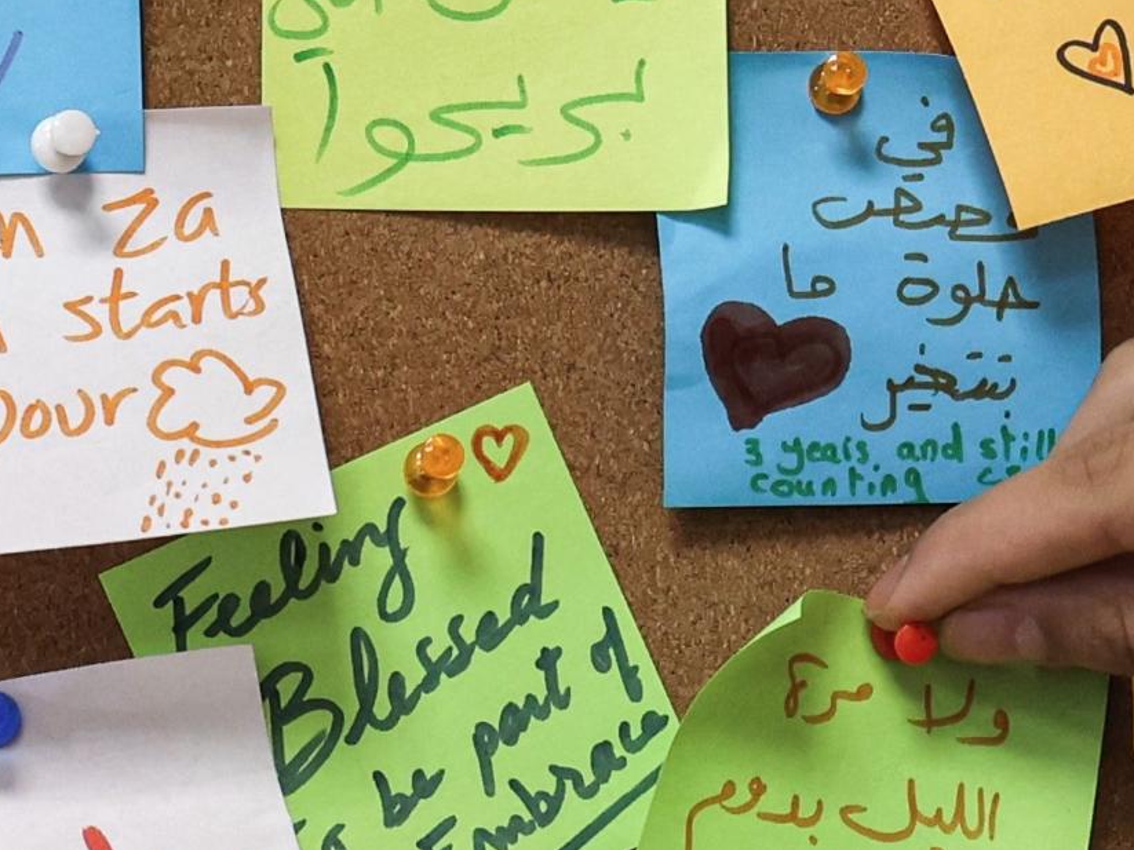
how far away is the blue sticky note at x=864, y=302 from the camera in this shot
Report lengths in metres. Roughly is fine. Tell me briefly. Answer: Somewhere near 0.37 meters.
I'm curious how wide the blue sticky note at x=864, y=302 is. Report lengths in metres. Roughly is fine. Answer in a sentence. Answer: I'd estimate 0.07 meters.
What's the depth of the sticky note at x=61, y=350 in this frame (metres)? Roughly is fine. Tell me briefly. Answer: Around 0.35 meters.
